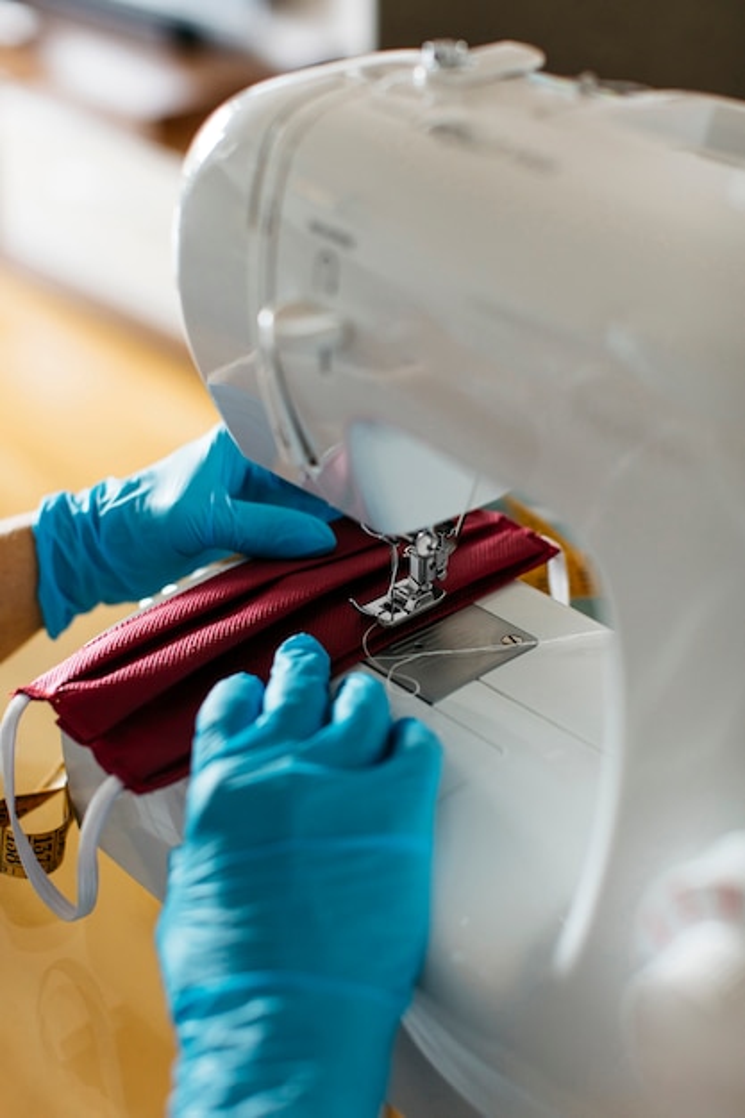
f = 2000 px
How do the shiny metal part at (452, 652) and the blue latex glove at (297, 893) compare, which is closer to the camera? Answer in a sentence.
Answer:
Comparing the shiny metal part at (452, 652) and the blue latex glove at (297, 893), the smaller distance from the camera belongs to the blue latex glove.
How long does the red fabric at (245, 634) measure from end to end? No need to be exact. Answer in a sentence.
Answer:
The longest measurement of the red fabric at (245, 634) is around 0.20m.
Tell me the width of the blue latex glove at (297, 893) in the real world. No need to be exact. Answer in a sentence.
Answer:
From the image, the width of the blue latex glove at (297, 893) is estimated at 0.09m.
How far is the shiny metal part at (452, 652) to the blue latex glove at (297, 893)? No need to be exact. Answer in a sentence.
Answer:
The direct distance between the shiny metal part at (452, 652) and the blue latex glove at (297, 893) works out to 0.15m.
